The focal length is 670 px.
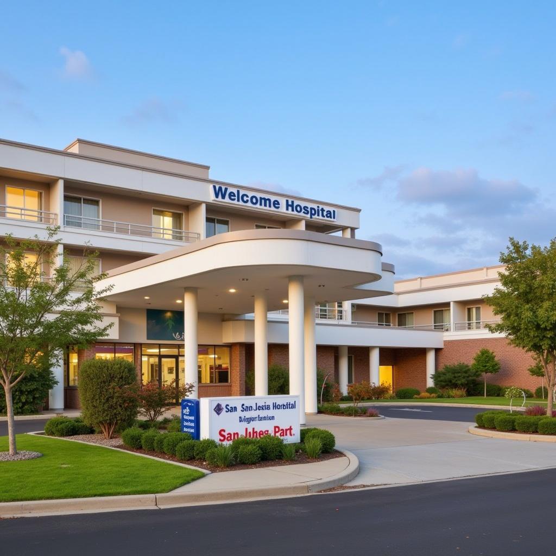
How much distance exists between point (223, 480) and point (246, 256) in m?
9.66

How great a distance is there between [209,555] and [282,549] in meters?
0.84

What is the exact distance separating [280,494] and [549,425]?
11.2m

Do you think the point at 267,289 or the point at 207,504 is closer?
the point at 207,504

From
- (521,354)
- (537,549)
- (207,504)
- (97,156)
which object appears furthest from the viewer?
(521,354)

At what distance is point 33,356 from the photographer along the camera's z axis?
15.0 m

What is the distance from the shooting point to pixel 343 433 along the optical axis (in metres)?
20.9

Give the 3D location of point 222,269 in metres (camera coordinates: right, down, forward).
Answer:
(-1.75, -0.26, 21.23)

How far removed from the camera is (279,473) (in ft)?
41.3

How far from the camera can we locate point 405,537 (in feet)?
26.9

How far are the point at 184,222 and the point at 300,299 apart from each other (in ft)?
60.9

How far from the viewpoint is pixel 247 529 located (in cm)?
863

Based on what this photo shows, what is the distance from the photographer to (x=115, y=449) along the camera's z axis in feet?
50.9

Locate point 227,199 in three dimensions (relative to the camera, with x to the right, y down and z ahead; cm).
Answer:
(-296, -463, 3978)

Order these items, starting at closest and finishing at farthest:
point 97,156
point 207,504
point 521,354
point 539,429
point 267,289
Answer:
1. point 207,504
2. point 539,429
3. point 267,289
4. point 97,156
5. point 521,354

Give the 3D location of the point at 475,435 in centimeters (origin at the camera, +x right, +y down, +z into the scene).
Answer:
(602, 480, 2059)

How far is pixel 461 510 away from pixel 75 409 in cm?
2591

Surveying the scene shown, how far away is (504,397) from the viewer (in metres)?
45.4

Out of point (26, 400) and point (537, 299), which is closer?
point (537, 299)

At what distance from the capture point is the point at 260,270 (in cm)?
2148

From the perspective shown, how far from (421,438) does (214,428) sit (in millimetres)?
7536

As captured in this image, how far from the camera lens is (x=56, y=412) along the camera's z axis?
30.5 m

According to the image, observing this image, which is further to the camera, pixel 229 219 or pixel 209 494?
pixel 229 219
